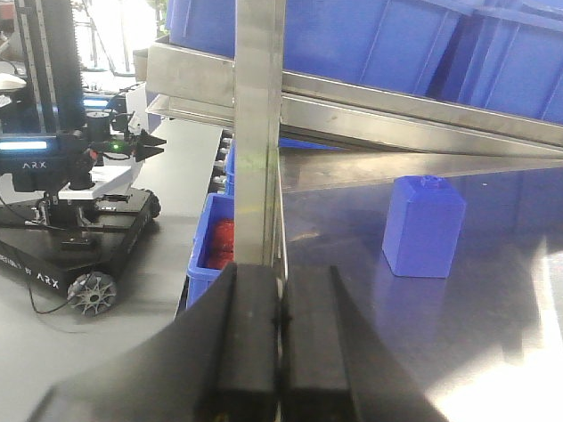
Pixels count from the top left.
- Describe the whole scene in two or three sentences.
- A metal post stands in the middle of a workspace, with a blue block on a shiny grey surface to its right. On the left is black robotic equipment with ARX labels, and between it and the post is a blue container with something red inside. Large blue bins sit on a metal shelf or ledge in the background.
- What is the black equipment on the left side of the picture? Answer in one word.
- Robot
- how far the small blue bin located at (x=201, y=255) from the spot at pixel (x=327, y=234)
(in centimetres) Round it. Tell me briefly.
- Just about 52 cm.
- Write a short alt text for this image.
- A blue block rests on a shiny grey surface near a metal post, with black robotic equipment on the left.
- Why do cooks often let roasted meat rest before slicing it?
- Resting helps the meat hold on to its juices, so less runs out when it is cut.
- closer to camera: the spot at pixel (x=327, y=234) or the small blue bin located at (x=201, y=255)? Answer in a sentence.
- The closer one is the spot at pixel (x=327, y=234).
- Tell me the distance between the spot at pixel (x=428, y=46) and the spot at pixel (x=267, y=382). (in centimetres) Round it. Tell me briefly.
- Just about 75 cm.
